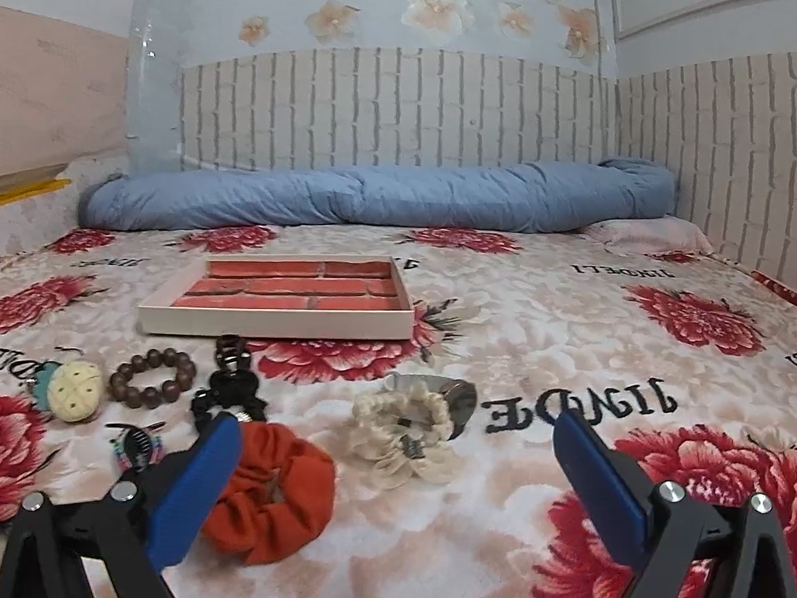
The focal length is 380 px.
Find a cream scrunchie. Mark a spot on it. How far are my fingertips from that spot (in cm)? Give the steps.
Where the fingertips would meet: pixel (398, 404), depth ≈ 12.9 cm
Cream scrunchie: pixel (400, 439), depth ≈ 23.8 cm
Forward = object depth - fingertip depth = 23.8 - 12.9 = 10.9 cm
Right of the fingertips ≈ 0.2 cm
Down from the fingertips ≈ 5.5 cm
Total distance = √(forward² + right² + down²) = √(10.9² + 0.2² + 5.5²) = 12.2 cm
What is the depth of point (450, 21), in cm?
116.4
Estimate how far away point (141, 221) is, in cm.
97.3
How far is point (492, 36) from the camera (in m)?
1.186
